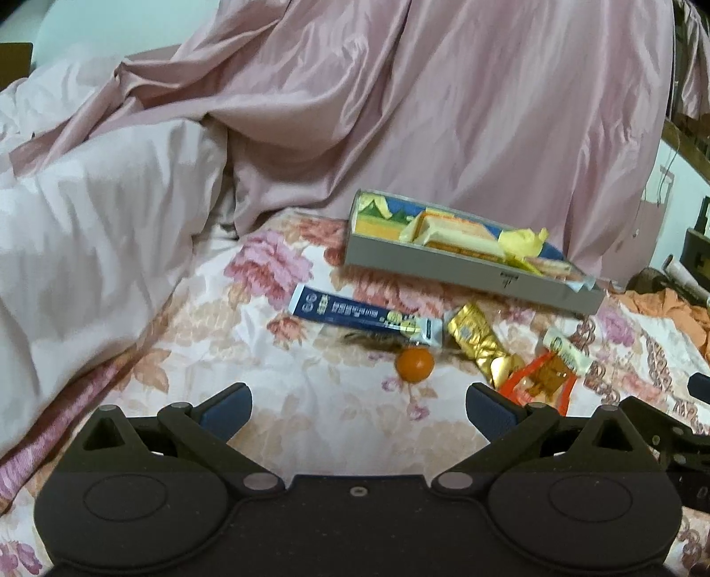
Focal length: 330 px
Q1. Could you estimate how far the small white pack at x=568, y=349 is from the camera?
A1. 0.368 meters

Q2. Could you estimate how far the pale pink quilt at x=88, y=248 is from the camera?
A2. 0.174 meters

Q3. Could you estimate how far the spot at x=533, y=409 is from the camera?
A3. 0.085 meters

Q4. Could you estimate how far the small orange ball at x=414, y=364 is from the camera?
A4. 0.301 meters

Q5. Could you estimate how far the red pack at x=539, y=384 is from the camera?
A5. 0.326 meters

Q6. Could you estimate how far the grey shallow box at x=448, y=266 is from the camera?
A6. 0.335 meters

